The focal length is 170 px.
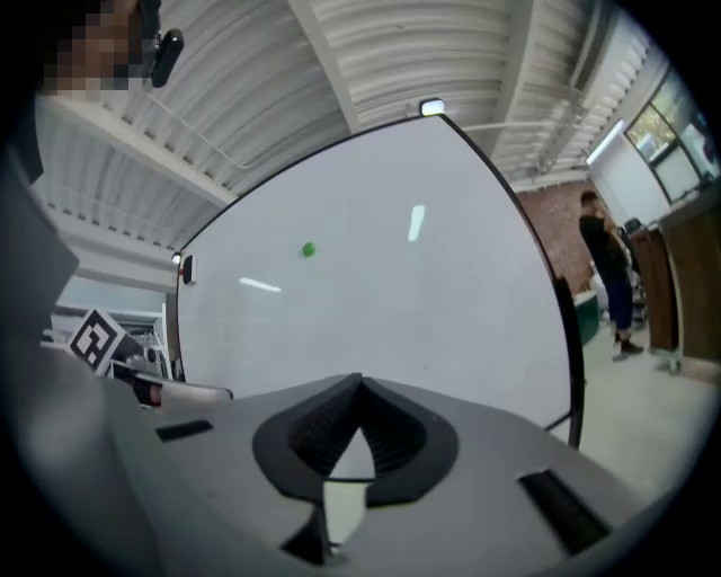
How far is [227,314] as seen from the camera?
0.427 metres

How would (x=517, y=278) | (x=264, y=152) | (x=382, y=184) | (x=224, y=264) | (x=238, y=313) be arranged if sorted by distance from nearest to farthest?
(x=517, y=278)
(x=382, y=184)
(x=238, y=313)
(x=224, y=264)
(x=264, y=152)

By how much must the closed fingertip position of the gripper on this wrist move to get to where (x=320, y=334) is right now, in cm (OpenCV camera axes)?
(-7.4, 4.6, 23.5)

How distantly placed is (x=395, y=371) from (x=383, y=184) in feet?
1.335

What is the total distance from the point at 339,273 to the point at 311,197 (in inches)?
9.17

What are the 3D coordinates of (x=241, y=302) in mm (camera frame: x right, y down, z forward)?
(-324, 45, 415)

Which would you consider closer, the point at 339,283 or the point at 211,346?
the point at 339,283

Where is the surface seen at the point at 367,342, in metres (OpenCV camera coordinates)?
(0.016, 0.107, 0.316)

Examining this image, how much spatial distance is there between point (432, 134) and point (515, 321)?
0.511m

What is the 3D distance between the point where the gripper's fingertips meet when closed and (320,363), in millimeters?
261

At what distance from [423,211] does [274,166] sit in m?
1.931

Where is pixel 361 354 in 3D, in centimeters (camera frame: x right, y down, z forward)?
(0.3, 13.1, 31.5)

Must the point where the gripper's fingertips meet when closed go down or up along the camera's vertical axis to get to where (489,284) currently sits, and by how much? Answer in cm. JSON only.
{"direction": "up", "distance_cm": 5.6}

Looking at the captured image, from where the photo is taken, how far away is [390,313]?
1.033ft

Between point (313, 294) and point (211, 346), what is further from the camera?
point (211, 346)

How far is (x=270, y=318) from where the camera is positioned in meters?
0.380

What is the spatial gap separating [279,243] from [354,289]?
237 mm

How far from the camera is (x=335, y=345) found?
33.1 centimetres

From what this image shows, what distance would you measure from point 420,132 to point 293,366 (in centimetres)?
69.6

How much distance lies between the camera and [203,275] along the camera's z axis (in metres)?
0.497

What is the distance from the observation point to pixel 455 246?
0.996 feet

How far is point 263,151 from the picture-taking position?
129.0 centimetres

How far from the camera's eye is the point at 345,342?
1.073ft

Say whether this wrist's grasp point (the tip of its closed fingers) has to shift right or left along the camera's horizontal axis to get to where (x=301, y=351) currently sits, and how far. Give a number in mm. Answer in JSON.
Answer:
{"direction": "left", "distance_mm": 119}

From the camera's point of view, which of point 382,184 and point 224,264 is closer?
point 382,184

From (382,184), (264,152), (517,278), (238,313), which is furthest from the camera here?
(264,152)

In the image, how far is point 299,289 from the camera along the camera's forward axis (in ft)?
1.222
